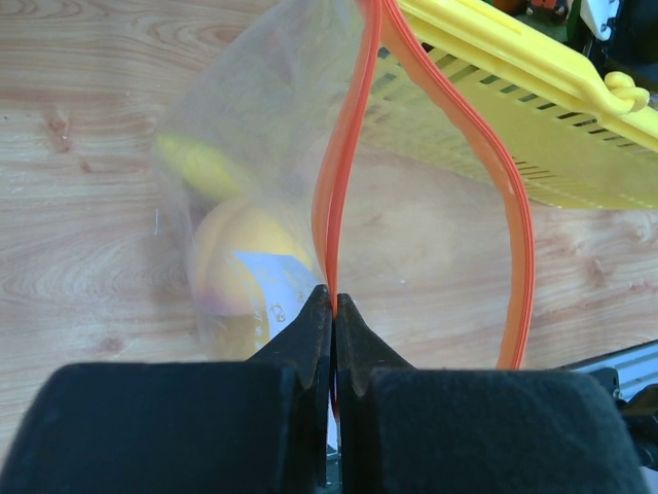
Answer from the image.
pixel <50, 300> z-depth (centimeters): 30.3
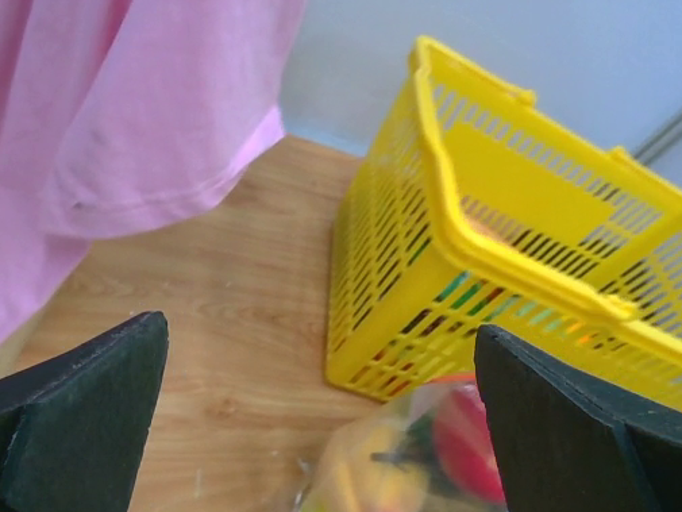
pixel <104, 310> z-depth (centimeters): 44.0
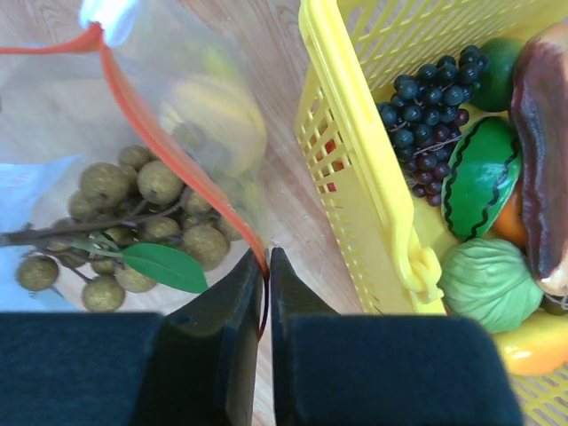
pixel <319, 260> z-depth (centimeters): 40.0
